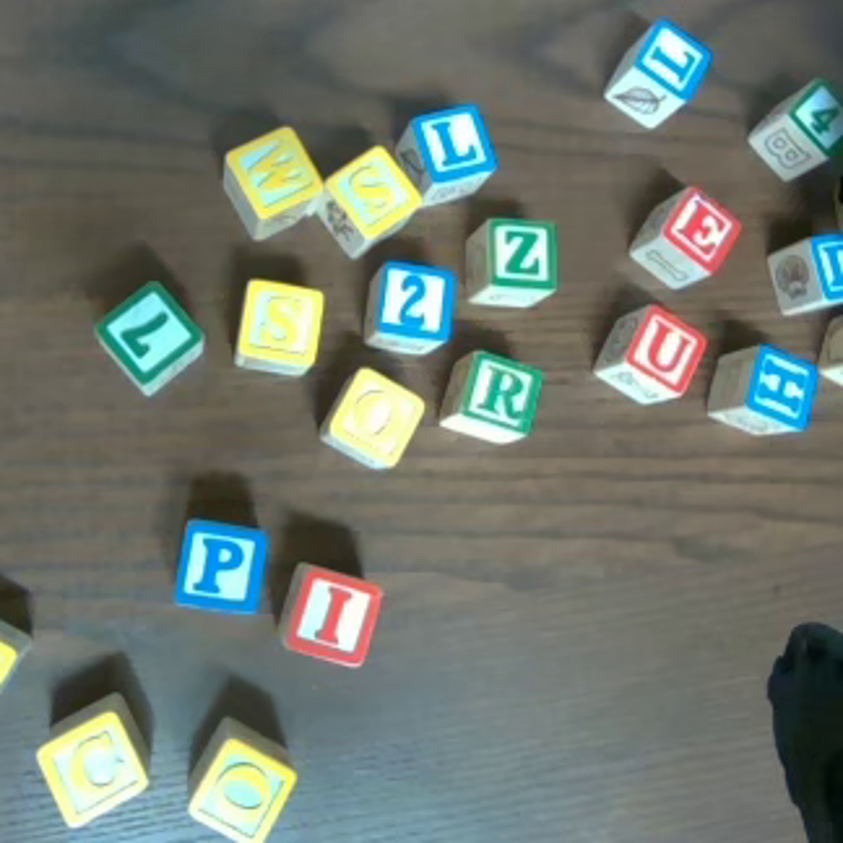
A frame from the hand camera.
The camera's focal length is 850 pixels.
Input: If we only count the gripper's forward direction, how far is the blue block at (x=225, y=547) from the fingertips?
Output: 18.0 centimeters
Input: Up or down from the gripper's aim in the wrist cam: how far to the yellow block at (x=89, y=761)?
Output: Down: 17.6 centimeters
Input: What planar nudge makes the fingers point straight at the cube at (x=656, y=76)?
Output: Right: 13.4 centimeters, up: 2.6 centimeters
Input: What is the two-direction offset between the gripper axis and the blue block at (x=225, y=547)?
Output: Left: 4.9 centimeters, down: 12.1 centimeters
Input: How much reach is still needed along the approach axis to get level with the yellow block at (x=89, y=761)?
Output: 13.2 centimeters
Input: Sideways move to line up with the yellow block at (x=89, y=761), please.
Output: Left: 9.3 centimeters
